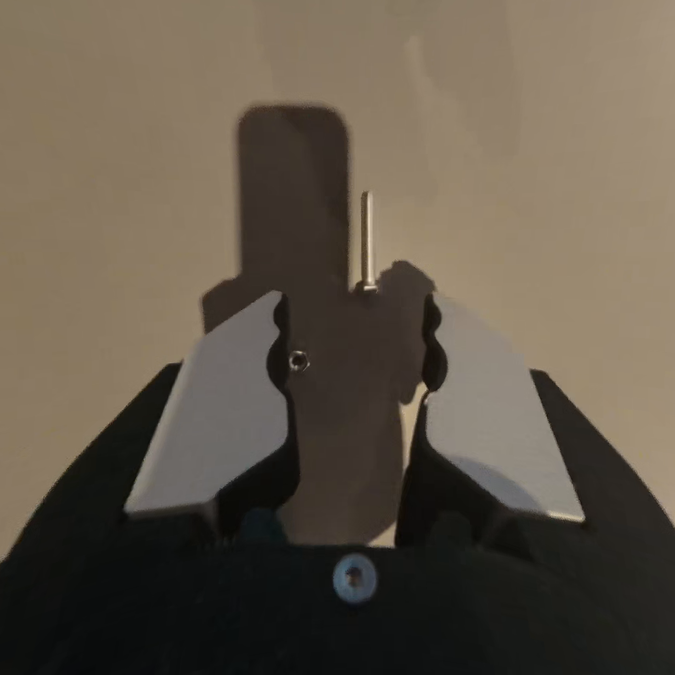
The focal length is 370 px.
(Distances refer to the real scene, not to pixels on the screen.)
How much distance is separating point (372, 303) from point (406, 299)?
0.016 meters

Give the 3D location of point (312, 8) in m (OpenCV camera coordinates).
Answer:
(-0.009, -0.139, 0.151)

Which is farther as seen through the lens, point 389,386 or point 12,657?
point 389,386

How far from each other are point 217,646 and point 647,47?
0.832ft

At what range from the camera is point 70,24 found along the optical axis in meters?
0.151

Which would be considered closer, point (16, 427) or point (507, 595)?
point (507, 595)

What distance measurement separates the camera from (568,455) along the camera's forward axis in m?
0.069

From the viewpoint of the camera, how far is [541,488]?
2.52 inches

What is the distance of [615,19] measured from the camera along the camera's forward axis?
0.152 metres

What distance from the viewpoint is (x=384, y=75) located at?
155mm

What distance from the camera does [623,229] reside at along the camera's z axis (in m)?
0.167

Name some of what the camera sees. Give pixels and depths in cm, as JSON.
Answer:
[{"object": "bolt", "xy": [367, 244], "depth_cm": 16.4}, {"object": "nut", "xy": [299, 360], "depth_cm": 17.6}, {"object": "table", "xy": [586, 120], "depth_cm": 15.9}]

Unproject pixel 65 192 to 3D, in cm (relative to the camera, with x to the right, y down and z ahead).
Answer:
(-11.4, -6.2, 16.1)

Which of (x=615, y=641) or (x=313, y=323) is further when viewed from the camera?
(x=313, y=323)

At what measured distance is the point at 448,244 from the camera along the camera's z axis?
6.59 inches

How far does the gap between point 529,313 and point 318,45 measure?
0.502 ft

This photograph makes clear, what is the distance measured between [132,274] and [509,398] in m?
0.160

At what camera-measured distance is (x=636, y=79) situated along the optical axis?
0.512ft
